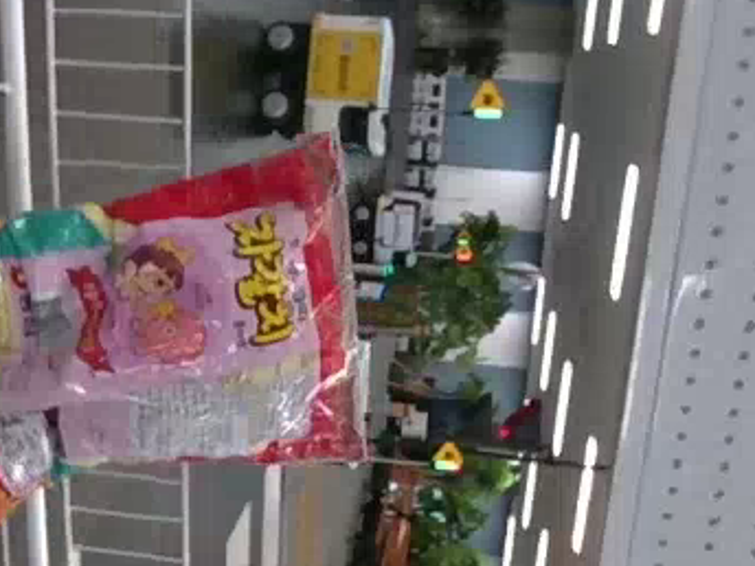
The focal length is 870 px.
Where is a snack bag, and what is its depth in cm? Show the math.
Location: (172, 323)
Edges: (117, 203), (164, 460)
Size in the image = sqrt((164 - 117)^2 + (460 - 203)^2) = 261 px
Actual size: about 13.1 cm
Distance = focal length * actual size / size in the image = 870 * 13.1 / 261 = 43.7 cm
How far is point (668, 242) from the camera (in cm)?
43.8
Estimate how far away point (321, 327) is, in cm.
44.6
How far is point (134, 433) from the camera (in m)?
0.424
